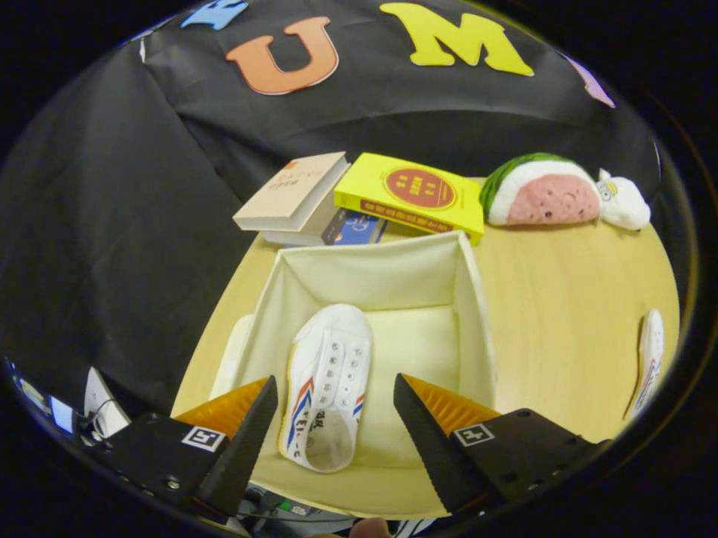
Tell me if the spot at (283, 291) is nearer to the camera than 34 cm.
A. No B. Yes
B. Yes
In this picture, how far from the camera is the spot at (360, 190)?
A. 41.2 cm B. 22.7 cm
A. 41.2 cm
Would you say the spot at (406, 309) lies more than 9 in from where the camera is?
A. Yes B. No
A. Yes
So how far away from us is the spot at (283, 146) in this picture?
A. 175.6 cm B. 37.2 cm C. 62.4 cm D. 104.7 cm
C. 62.4 cm
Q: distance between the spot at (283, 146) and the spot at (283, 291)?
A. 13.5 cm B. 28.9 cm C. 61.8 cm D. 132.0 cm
C. 61.8 cm
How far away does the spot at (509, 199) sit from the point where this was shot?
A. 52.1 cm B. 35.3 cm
B. 35.3 cm
